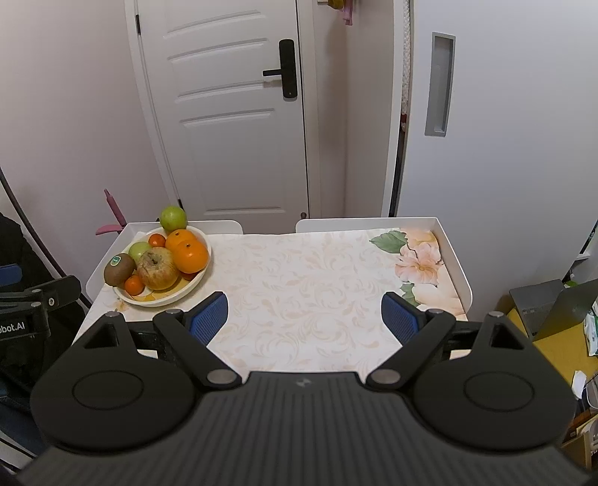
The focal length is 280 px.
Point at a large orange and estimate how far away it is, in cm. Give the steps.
Pixel: (190, 255)
Edge pixels: (185, 240), (196, 272)
Size in pixels = √((196 - 185)² + (272 - 240)²) = 34 px
True size ≈ 5.1 cm
Depth = focal length × true size / size in pixels = 280 × 5.1 / 34 = 42.0 cm
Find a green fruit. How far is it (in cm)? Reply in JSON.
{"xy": [173, 218], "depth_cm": 47.8}
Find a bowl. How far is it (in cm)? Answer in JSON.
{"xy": [150, 297], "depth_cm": 41.1}
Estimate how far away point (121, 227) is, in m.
0.659
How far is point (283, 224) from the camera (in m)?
1.602
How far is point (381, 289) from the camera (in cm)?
41.7
